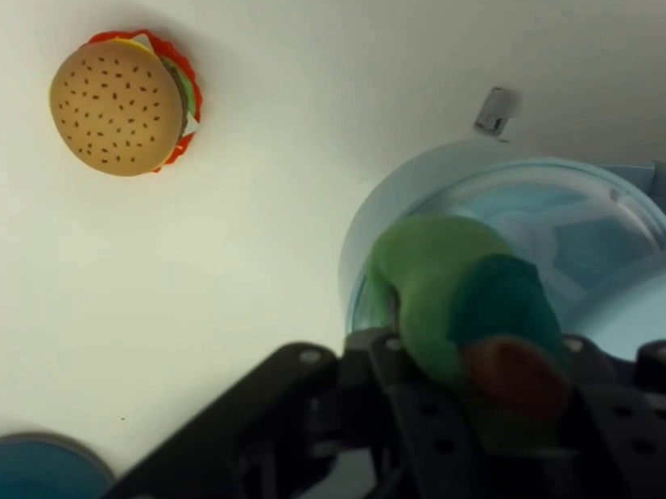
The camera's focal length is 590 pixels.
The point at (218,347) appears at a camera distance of 400 mm.
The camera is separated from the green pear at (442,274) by 140 mm.
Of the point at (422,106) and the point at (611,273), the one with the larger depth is the point at (422,106).
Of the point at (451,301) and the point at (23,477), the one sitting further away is the point at (23,477).
